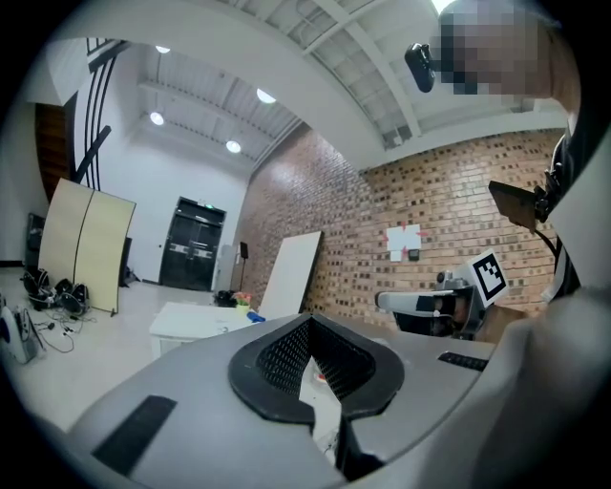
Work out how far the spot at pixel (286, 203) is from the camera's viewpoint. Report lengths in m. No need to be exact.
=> 2.9 m
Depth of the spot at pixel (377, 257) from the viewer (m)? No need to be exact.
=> 1.3 m
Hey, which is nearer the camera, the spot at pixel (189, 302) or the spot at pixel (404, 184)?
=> the spot at pixel (404, 184)
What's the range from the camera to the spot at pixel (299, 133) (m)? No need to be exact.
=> 3.5 m
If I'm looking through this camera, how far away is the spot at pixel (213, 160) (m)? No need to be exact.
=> 5.0 m
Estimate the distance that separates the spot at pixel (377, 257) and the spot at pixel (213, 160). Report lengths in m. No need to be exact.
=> 7.0 m
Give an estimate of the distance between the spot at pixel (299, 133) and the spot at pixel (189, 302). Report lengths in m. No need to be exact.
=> 5.6 m
